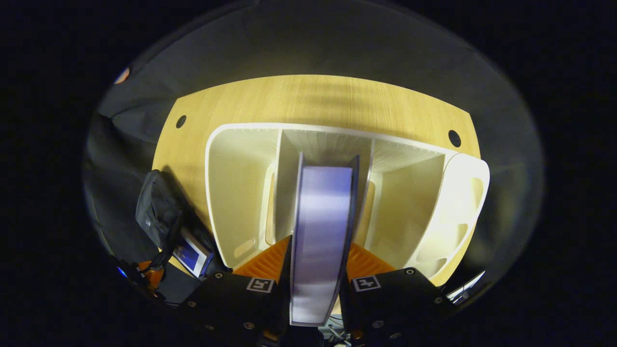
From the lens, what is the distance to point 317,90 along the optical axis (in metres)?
0.308

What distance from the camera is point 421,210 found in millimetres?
142

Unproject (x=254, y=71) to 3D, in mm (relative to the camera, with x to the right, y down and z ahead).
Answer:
(-138, -304, 285)

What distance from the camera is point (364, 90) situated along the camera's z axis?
29.8 cm

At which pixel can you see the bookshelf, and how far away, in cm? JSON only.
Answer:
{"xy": [232, 193], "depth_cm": 19.5}

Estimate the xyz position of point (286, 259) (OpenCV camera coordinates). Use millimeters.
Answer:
(-18, 72, 103)

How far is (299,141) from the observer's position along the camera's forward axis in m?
0.149

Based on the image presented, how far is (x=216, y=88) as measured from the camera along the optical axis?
34.1cm

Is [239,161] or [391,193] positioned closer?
[239,161]

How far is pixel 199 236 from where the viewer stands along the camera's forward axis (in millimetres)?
300

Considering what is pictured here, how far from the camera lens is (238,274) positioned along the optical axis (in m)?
0.075

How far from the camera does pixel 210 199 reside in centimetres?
15.2

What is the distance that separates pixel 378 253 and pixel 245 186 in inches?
10.38

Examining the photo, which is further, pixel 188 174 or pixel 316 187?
pixel 188 174

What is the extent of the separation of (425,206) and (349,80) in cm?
35.2

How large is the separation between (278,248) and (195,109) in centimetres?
51.3

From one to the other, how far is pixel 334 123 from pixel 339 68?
15.6 centimetres

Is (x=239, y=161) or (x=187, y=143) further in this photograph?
(x=187, y=143)
